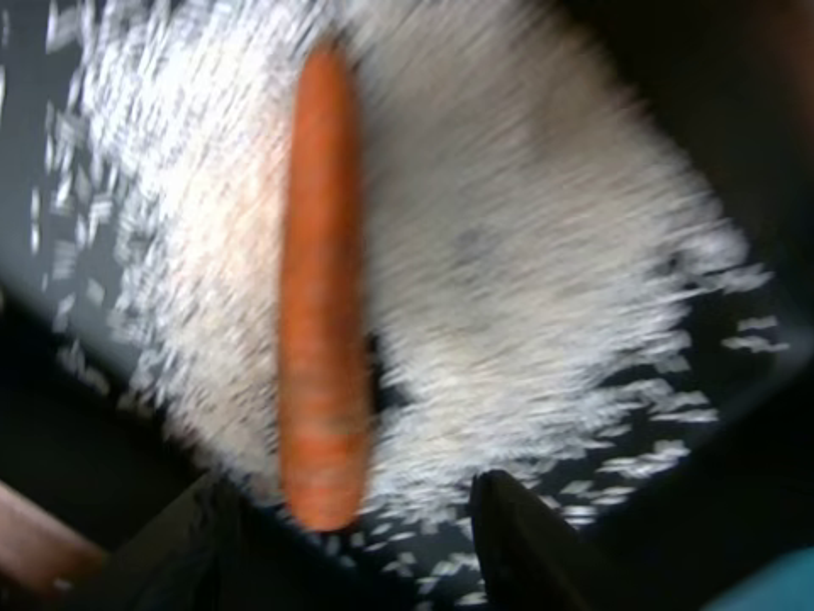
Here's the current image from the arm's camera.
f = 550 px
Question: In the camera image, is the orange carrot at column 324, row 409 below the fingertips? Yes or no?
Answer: no

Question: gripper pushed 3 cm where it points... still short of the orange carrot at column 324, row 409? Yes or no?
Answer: yes

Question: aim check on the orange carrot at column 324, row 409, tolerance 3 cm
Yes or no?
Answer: yes

